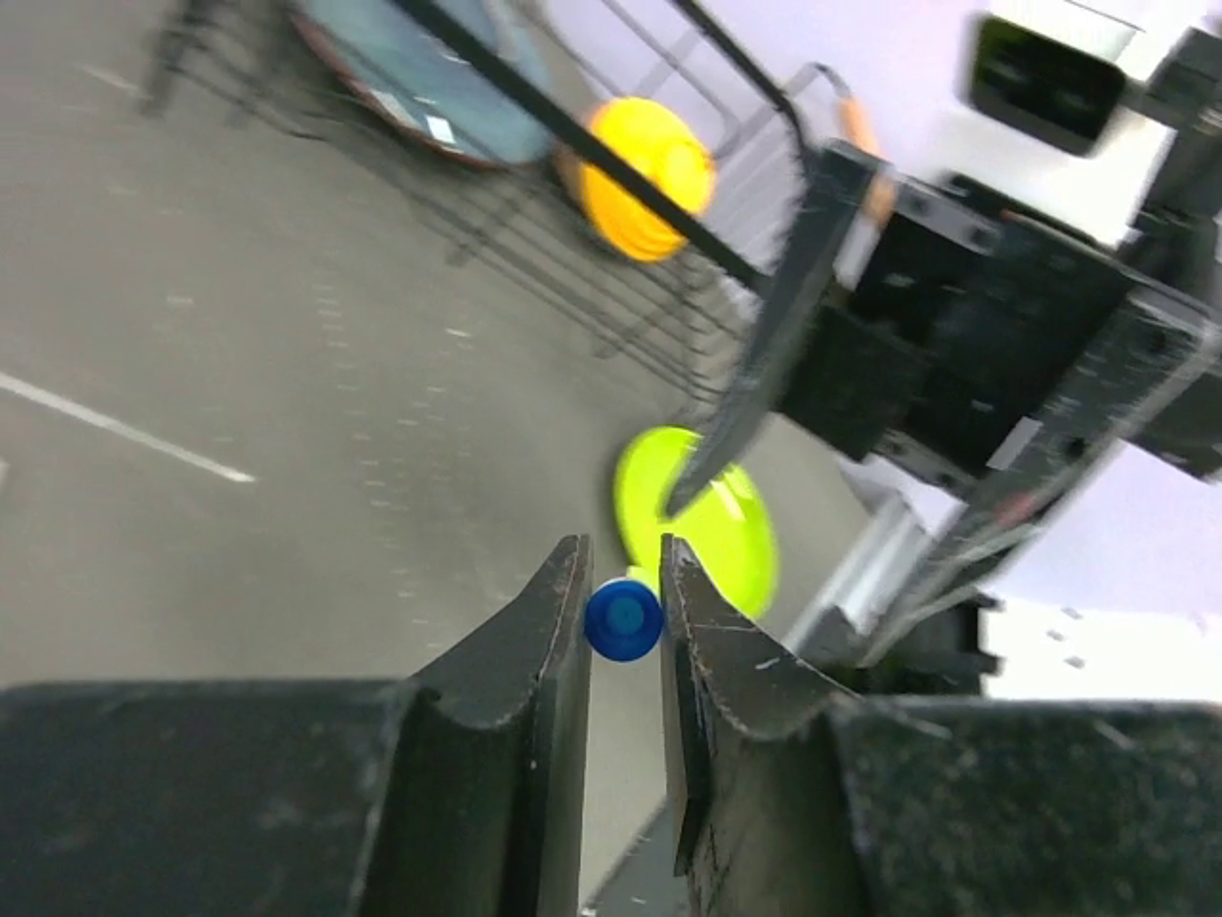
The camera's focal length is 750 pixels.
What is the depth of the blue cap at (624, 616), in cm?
11.9
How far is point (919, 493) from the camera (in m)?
0.780
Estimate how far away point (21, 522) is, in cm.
29.7
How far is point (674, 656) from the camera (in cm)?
9.3
